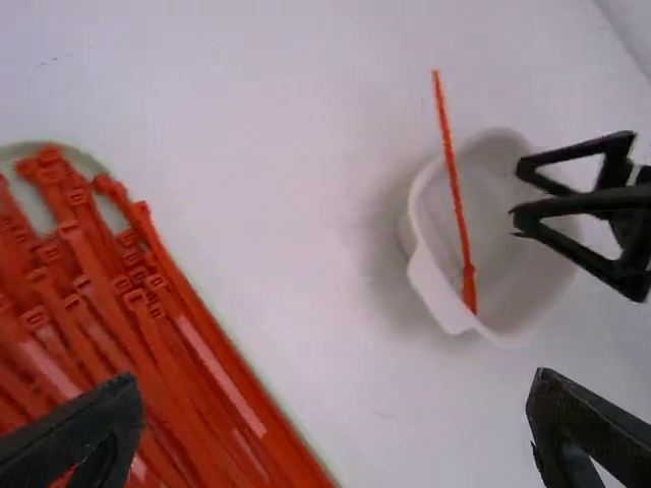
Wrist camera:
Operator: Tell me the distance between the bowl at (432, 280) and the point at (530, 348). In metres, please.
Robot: 0.154
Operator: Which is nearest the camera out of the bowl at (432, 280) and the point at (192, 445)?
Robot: point at (192, 445)
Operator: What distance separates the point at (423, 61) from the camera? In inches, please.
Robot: 15.7
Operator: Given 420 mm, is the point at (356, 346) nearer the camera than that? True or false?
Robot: true
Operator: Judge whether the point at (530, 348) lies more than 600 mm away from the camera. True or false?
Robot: false
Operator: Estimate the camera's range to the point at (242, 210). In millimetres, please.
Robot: 253
